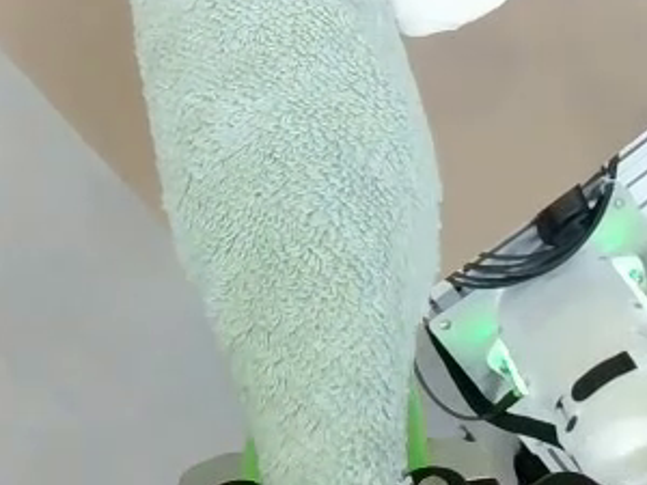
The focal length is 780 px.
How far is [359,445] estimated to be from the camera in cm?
11.0

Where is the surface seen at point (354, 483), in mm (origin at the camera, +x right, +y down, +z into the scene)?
(5, 34, 108)

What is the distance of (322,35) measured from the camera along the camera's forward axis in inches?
5.21

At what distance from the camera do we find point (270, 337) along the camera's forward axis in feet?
0.38

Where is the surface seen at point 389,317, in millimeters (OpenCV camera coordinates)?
(10, 12, 119)

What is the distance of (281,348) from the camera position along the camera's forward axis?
0.11m

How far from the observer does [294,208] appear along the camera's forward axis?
0.395 feet

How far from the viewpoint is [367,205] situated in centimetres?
12.3

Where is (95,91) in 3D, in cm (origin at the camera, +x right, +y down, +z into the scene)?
(-14.9, -9.9, 49.3)

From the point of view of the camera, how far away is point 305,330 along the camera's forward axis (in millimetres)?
114

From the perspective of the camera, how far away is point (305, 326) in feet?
0.38

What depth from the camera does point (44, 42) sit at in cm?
47.0
